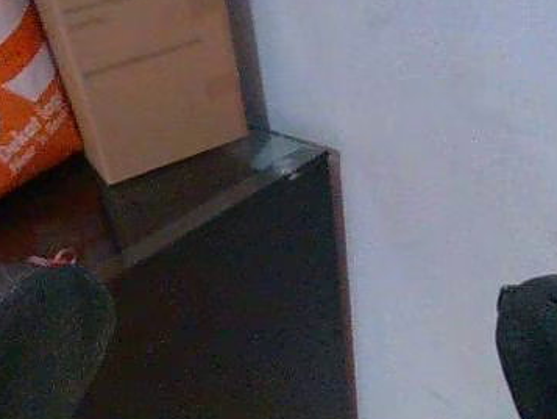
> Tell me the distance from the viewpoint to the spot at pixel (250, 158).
680 mm from the camera.
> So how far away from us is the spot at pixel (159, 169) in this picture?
About 680 mm.
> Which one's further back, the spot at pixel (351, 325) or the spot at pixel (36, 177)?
The spot at pixel (351, 325) sits farther back.
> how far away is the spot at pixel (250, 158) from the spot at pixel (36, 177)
I'd say 240 mm.
